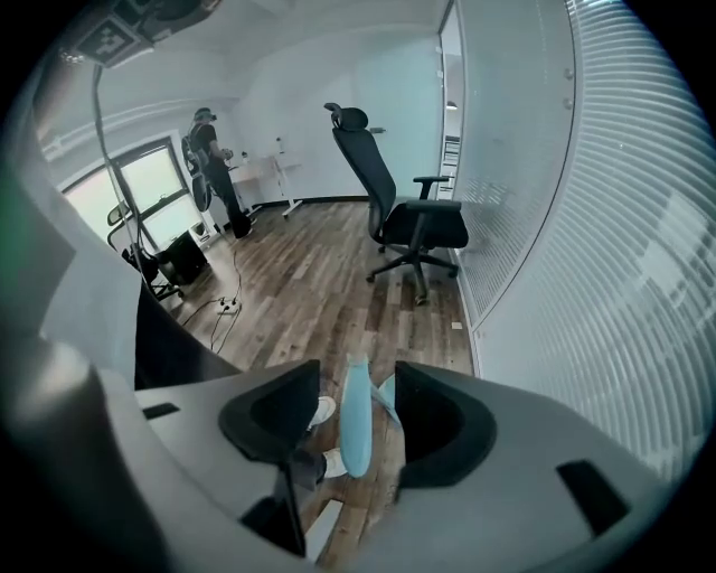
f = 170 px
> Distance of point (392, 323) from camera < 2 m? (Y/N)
Y
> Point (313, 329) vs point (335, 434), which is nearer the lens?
Point (335, 434)
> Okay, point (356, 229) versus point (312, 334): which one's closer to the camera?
Point (312, 334)
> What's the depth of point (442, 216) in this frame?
0.954 m
